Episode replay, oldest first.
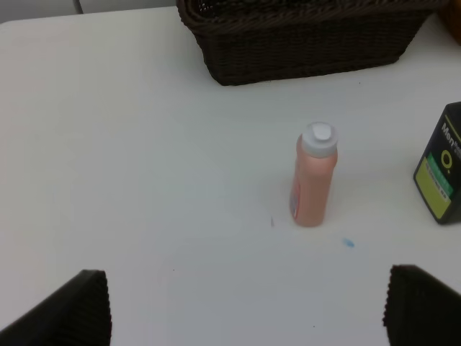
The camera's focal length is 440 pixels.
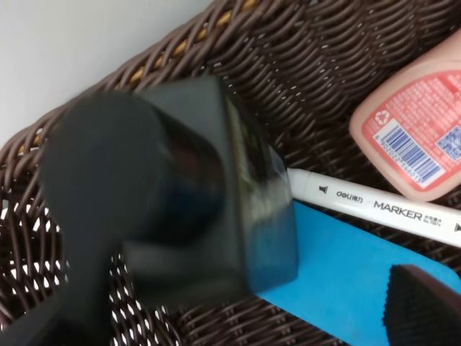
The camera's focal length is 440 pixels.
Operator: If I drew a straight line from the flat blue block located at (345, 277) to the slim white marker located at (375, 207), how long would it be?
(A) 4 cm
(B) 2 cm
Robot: A
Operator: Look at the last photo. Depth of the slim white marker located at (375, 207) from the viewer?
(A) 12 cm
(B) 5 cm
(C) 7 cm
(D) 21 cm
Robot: D
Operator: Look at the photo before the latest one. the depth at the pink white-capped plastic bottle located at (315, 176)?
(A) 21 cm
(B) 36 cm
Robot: B
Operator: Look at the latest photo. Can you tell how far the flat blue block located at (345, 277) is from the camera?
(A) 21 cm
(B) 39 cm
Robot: A
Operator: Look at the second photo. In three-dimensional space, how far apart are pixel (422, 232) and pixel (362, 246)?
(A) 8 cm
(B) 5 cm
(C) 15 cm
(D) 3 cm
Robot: D
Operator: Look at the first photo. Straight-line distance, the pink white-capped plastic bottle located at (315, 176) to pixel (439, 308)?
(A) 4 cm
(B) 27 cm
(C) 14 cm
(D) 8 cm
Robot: B
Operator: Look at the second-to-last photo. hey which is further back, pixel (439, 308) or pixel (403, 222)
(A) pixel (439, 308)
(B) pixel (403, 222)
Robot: B
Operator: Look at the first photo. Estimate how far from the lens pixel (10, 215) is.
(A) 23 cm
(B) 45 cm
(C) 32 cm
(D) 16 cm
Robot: B
